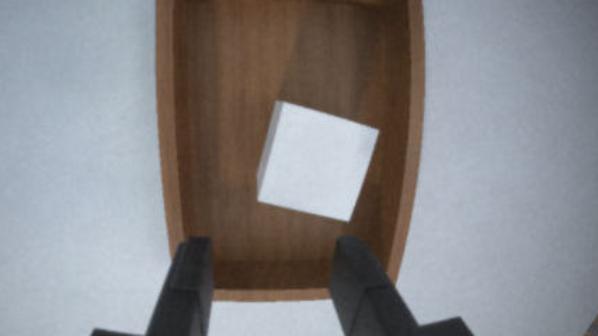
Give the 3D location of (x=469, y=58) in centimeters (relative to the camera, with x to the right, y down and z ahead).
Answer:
(11.1, -6.8, 16.0)

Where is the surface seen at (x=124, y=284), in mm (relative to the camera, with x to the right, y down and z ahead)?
(-115, 79, 163)

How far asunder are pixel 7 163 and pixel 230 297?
0.578 feet

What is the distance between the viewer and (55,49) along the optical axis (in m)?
0.12

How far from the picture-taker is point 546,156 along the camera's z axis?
190mm

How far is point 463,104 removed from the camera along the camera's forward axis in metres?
0.17

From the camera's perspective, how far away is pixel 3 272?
0.15m

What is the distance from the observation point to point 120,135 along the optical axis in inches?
5.56

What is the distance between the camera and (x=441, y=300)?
0.670 ft

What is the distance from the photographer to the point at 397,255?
0.15 meters

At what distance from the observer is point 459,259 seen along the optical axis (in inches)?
7.72

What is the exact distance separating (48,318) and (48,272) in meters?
0.06

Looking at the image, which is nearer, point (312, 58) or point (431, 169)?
point (312, 58)

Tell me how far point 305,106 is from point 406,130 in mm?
52

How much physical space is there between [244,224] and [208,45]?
0.320 ft
